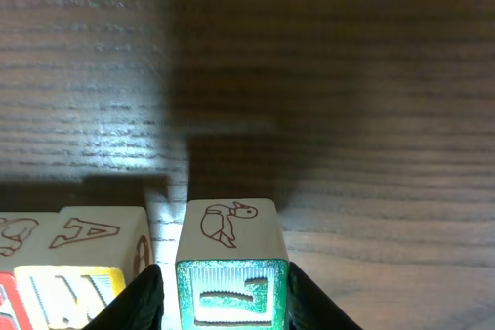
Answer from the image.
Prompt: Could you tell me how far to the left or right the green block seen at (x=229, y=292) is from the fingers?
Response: right 0.4cm

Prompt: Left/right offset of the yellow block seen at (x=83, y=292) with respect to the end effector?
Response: left 3.7cm

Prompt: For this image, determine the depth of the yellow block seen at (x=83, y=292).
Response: 8.7cm

